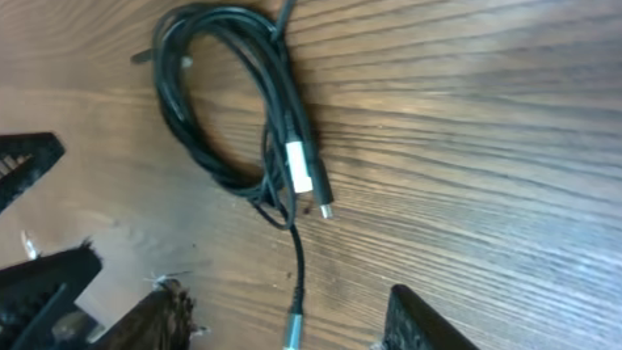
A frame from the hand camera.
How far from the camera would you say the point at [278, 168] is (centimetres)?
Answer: About 26.5 cm.
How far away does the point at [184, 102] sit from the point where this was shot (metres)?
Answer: About 0.313 m.
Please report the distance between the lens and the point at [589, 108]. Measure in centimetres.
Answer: About 16.3 cm.
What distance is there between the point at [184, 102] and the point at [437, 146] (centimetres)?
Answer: About 19.3 cm.
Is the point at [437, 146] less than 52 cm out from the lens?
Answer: Yes.
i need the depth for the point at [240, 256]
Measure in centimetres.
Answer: About 36.3 cm.
